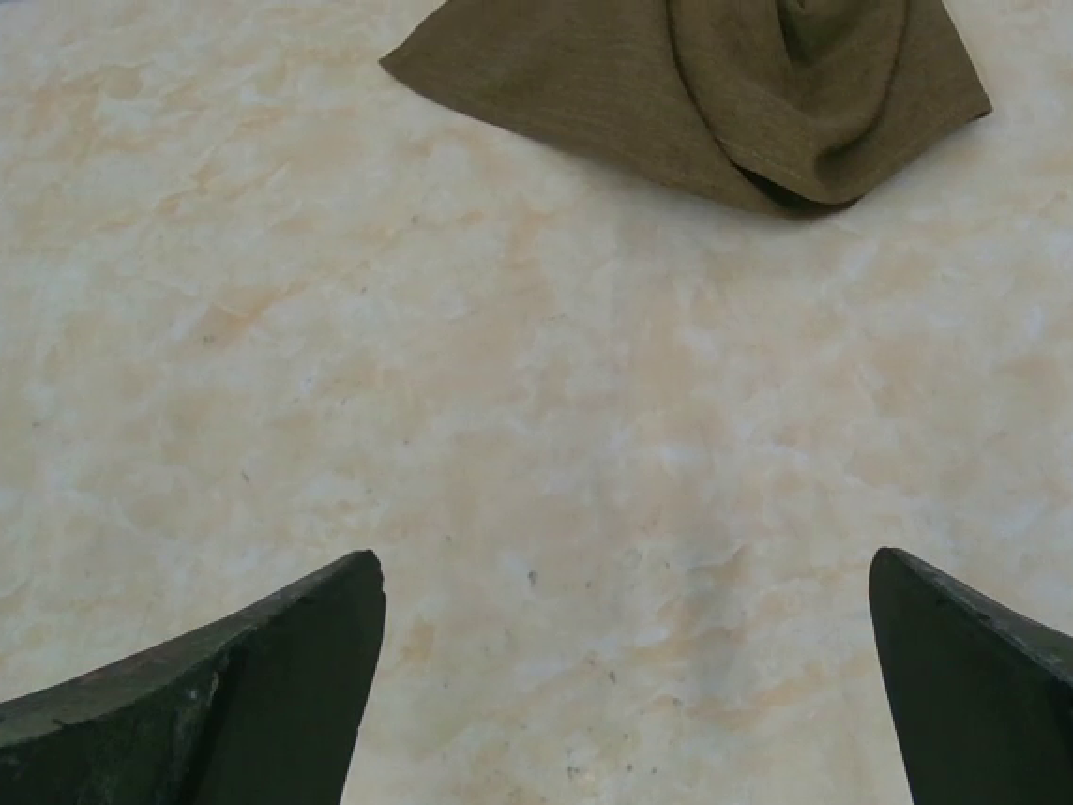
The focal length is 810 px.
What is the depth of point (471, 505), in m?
0.377
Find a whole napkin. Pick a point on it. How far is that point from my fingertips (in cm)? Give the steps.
Where the fingertips would meet: pixel (626, 568), depth: about 14.9 cm
Whole napkin: pixel (766, 102), depth: about 36.9 cm
Ahead = object depth - fingertip depth = 36.9 - 14.9 = 22.0 cm
Right of the fingertips: about 5.8 cm
Down from the fingertips: about -18.2 cm
Distance = sqrt(ahead^2 + right^2 + down^2) = sqrt(22.0^2 + 5.8^2 + (-18.2)^2) = 29.1 cm
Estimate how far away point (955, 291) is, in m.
0.380
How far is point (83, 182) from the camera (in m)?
0.473
